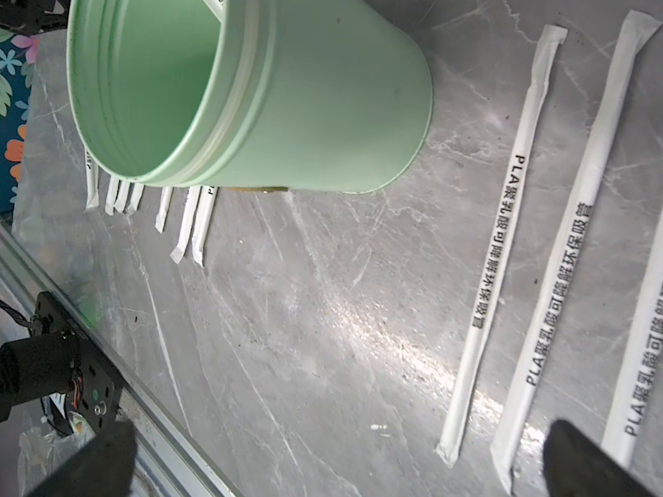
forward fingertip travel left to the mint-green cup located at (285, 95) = 8.7 centimetres
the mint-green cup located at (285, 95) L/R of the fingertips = left
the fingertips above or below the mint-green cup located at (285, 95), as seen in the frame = below
